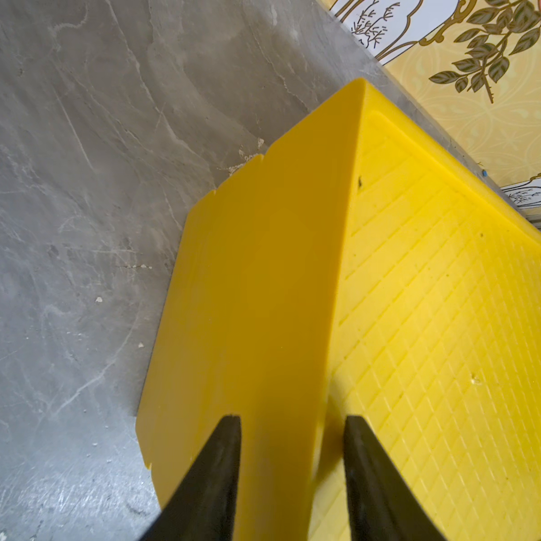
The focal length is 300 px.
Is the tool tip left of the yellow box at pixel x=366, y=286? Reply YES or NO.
YES
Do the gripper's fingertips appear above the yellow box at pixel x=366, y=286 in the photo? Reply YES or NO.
NO.
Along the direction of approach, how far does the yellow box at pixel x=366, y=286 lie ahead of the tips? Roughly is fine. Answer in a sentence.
Along where the gripper points, the separation between its tips and the yellow box at pixel x=366, y=286 is 0.03 metres.
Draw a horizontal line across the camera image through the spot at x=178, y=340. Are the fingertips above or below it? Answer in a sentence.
The fingertips appear below the spot at x=178, y=340 in the camera image.
